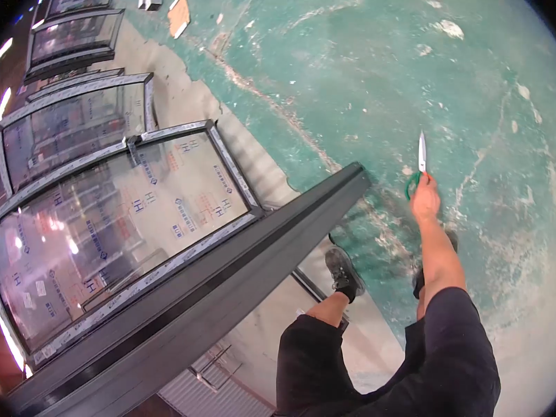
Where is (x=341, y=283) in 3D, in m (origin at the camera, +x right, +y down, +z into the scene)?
(0.267, 0.317, 0.836)

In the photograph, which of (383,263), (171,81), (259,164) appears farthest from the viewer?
(171,81)

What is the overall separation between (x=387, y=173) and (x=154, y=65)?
1699 mm

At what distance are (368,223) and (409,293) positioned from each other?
0.384 metres

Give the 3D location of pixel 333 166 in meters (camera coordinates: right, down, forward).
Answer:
(0.208, -0.160, 0.781)

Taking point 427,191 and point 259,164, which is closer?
point 427,191

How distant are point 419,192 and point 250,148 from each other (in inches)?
28.94

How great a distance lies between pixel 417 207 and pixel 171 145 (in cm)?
149.1

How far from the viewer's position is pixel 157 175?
5.268ft

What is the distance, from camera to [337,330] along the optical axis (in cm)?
54.2

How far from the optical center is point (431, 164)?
1.770ft

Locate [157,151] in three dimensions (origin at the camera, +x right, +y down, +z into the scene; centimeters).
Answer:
(-94.8, -45.7, 145.9)

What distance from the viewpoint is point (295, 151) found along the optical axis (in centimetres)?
85.2

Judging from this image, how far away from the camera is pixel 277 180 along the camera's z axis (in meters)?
0.957

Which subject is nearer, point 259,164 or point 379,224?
point 379,224

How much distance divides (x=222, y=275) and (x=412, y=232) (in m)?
0.691

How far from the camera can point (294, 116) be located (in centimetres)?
77.5

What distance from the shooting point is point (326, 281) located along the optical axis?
99.2cm

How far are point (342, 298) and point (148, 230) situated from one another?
2559 mm

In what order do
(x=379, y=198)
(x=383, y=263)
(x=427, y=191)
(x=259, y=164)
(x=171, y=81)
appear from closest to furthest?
(x=427, y=191) < (x=379, y=198) < (x=383, y=263) < (x=259, y=164) < (x=171, y=81)

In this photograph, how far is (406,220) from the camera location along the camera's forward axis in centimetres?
66.6

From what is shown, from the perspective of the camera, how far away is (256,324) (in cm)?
161.7

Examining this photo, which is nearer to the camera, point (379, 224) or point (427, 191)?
point (427, 191)
